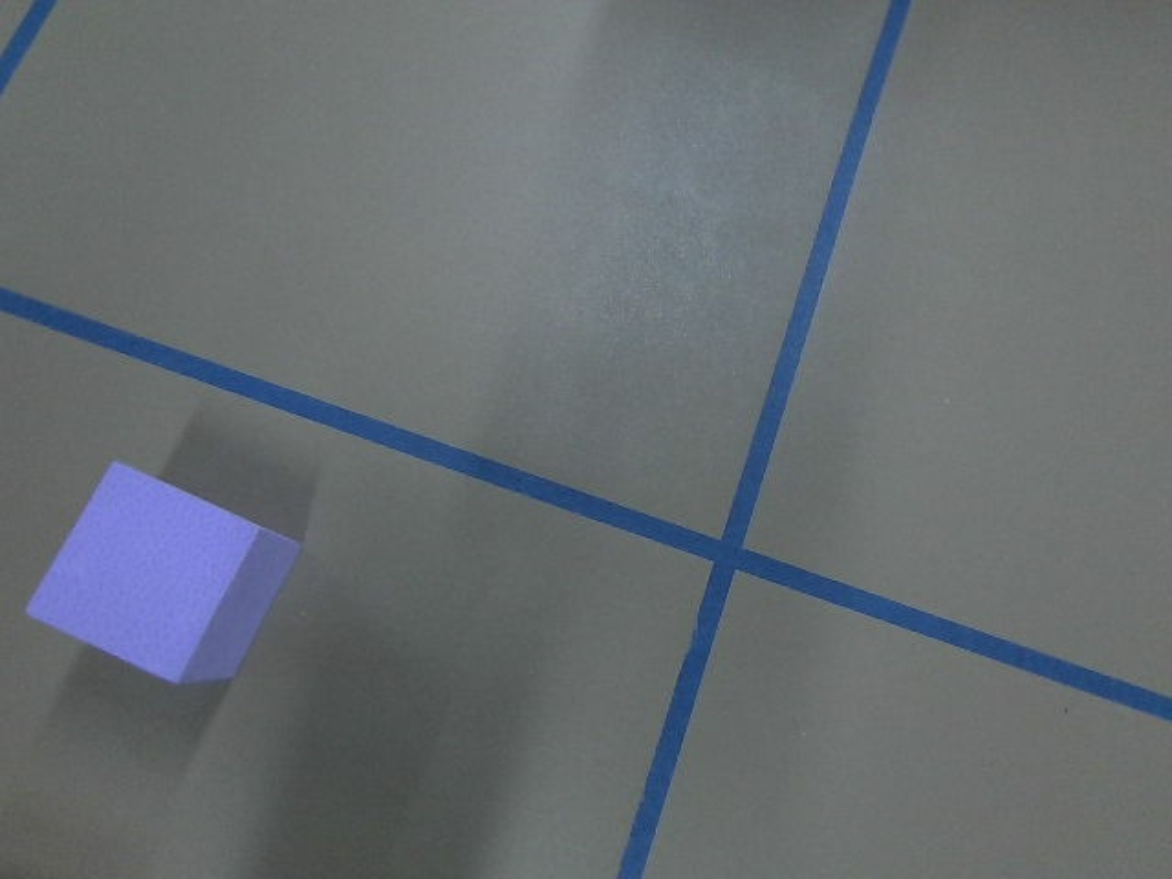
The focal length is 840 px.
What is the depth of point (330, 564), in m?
0.369
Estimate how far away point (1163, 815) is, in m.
0.372
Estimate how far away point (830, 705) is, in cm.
37.2
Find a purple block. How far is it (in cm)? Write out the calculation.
Location: (158, 572)
Opposite edges: (68, 533), (258, 624)
Apparent size = √((258 - 68)² + (624 - 533)²) = 211 px
Actual size ≈ 7.9 cm
Depth = focal length × actual size / apparent size = 840 × 7.9 / 211 = 31.5 cm
